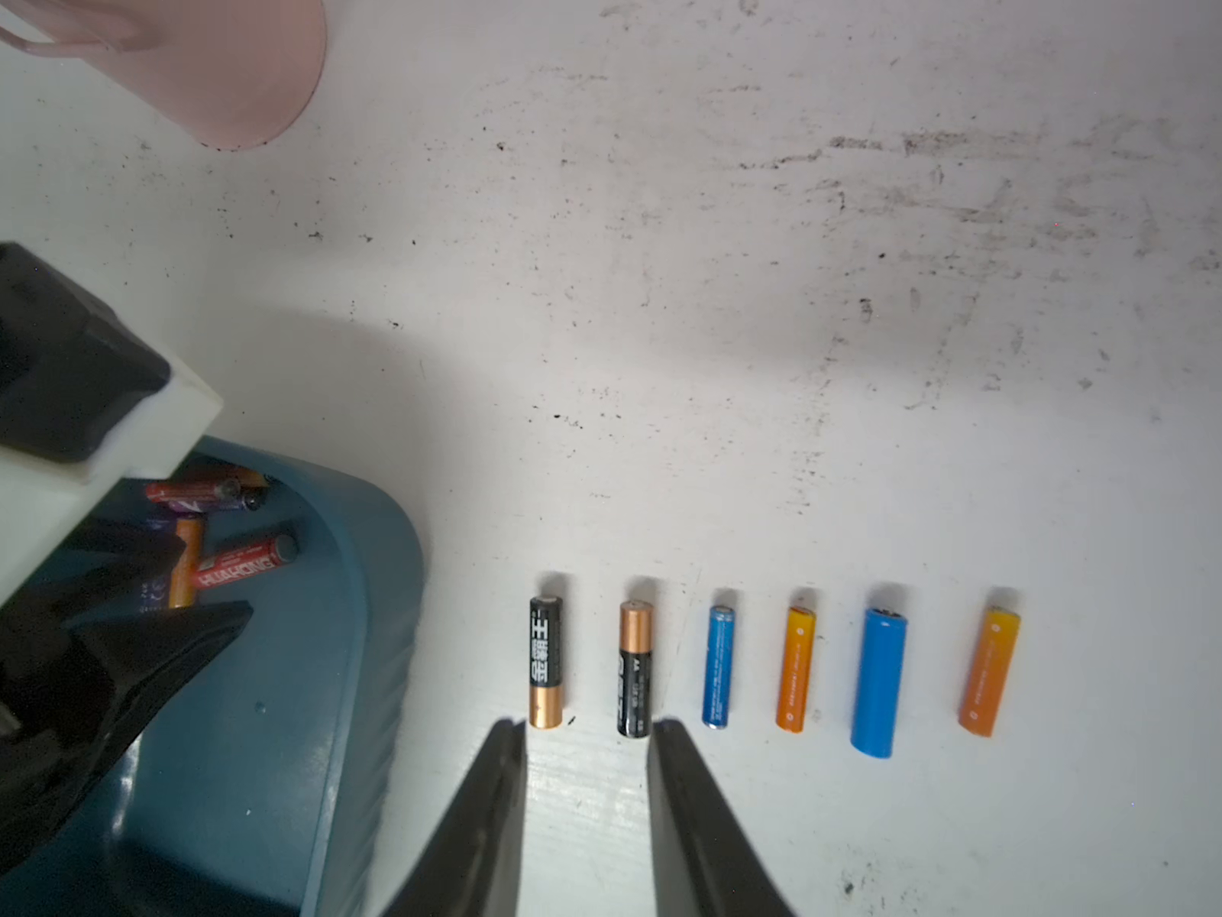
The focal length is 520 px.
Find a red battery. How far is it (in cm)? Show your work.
Pixel: (265, 555)
Edges: (195, 578), (296, 545)
Span in pixels = √((296 - 195)² + (578 - 545)²) = 106 px
Actual span ≈ 5.1 cm
Depth = focal length × actual span / span in pixels = 520 × 5.1 / 106 = 25.0 cm
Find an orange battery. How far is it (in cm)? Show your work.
Pixel: (998, 625)
Edges: (973, 733), (1005, 609)
Span in pixels = √((1005 - 973)² + (733 - 609)²) = 128 px
Actual span ≈ 4.4 cm
Depth = focal length × actual span / span in pixels = 520 × 4.4 / 128 = 17.9 cm
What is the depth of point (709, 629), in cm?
20.5
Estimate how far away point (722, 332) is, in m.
0.21
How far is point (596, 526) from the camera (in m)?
0.22
